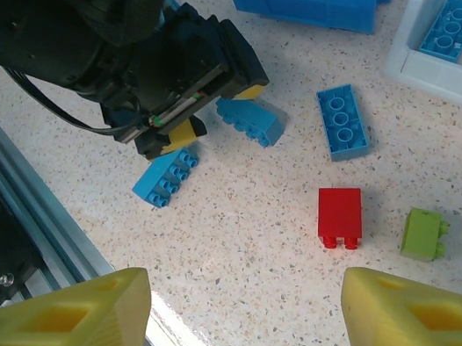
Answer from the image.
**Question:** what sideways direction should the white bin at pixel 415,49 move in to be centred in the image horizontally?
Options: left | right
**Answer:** left

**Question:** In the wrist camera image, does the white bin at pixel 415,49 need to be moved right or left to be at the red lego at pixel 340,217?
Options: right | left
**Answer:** left

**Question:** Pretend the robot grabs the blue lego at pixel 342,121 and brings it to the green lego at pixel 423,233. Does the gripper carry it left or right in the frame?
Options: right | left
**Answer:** right

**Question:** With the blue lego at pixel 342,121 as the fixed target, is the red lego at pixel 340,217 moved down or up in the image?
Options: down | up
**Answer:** up

